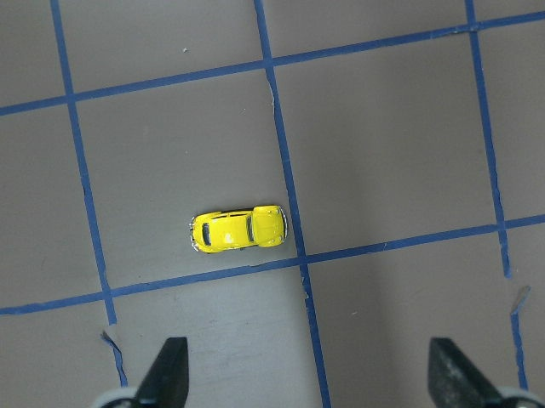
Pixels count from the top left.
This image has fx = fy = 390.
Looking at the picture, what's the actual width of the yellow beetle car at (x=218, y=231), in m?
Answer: Just about 0.042m.
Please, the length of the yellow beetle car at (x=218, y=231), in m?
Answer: That's around 0.109m.
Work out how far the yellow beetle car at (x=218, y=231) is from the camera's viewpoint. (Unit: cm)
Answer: The depth is 43.7cm.
